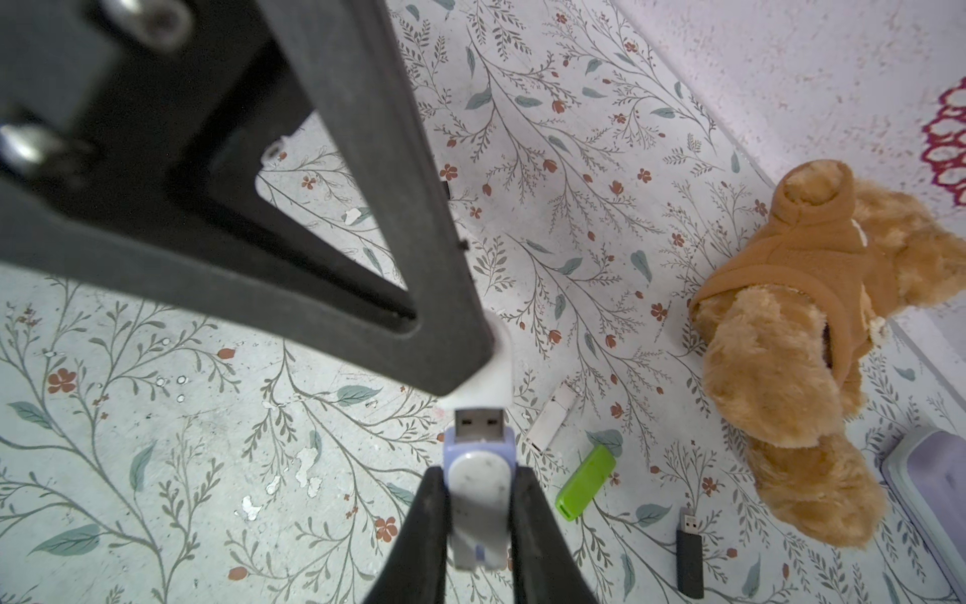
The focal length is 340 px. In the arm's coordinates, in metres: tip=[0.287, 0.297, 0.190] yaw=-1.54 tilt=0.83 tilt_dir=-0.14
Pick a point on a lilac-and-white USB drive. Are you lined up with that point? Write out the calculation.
Lilac-and-white USB drive: at (478, 496)
Spot straight below the gripper: (481, 488)
Error right in the image ≈ -0.002 m
Error up in the image ≈ 0.000 m
Image right, in the arm's axes = (cos(yaw), sin(yaw)) = (cos(-1.54), sin(-1.54)) = (0.031, -1.000)
Image up, in the arm's axes = (-sin(yaw), cos(yaw)) = (1.000, 0.031)
Move = error right · image right + error up · image up = -0.002 · (0.031, -1.000) + 0.000 · (1.000, 0.031) = (0.000, 0.002) m
Goal = tip + move = (0.287, 0.297) + (0.000, 0.002) = (0.287, 0.299) m
Length of the move = √(0.000² + 0.002²) = 0.002 m
Lined up (within 0.02 m)? 0.002 < 0.02, so yes
